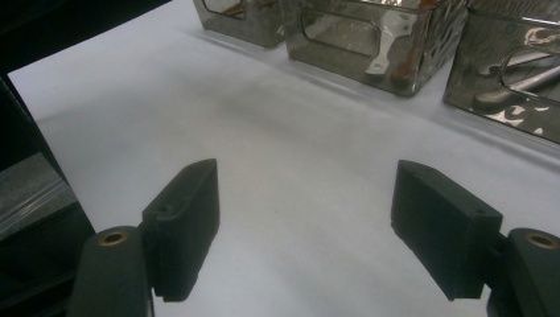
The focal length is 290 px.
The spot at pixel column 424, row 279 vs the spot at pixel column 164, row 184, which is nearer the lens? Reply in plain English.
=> The spot at pixel column 424, row 279, by the look of it.
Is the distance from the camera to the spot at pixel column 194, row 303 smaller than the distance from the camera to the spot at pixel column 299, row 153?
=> Yep
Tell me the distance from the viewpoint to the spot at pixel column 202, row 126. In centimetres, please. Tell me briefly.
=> Close to 27.6 centimetres.
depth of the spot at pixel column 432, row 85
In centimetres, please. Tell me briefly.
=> 25.9 centimetres from the camera.
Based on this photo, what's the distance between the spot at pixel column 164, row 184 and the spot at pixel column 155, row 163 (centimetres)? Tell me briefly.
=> roughly 3.0 centimetres
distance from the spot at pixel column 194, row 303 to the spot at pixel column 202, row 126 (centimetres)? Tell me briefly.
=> approx 16.0 centimetres
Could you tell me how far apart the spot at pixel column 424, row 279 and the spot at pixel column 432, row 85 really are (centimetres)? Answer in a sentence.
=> They're about 17.8 centimetres apart.
